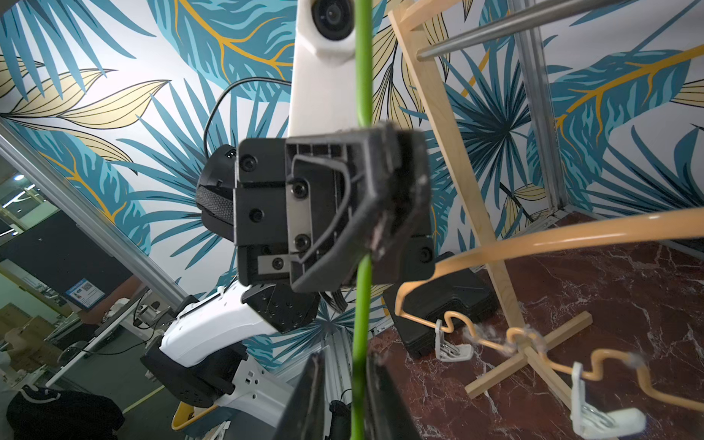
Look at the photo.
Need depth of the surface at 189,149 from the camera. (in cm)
52.9 centimetres, roughly.
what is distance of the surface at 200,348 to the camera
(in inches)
I'd estimate 12.0 inches.
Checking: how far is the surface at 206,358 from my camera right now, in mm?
Somewhere near 352 millimetres.
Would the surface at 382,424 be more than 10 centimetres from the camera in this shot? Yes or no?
no
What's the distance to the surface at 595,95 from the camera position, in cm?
I'd estimate 55.0 centimetres.
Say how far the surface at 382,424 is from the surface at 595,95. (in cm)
Close to 75.2 centimetres.
